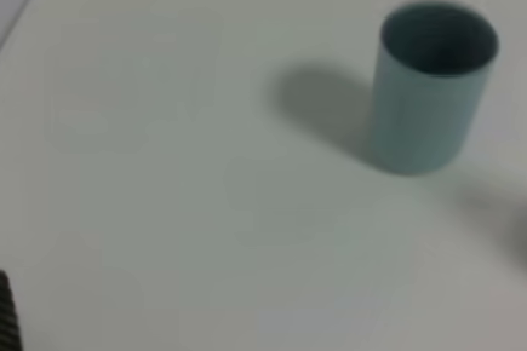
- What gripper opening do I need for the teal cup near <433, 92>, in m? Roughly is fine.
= 0.06
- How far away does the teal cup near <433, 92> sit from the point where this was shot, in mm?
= 433
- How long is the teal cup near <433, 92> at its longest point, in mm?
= 113
